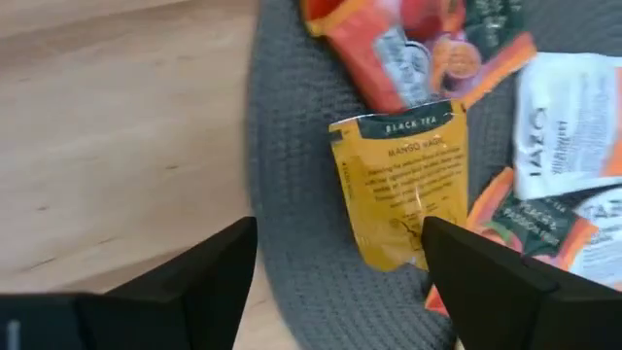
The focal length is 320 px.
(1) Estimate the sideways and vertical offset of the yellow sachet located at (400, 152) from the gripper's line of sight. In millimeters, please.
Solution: 20 mm right; 27 mm up
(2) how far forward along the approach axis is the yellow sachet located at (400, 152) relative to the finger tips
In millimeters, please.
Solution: 7 mm
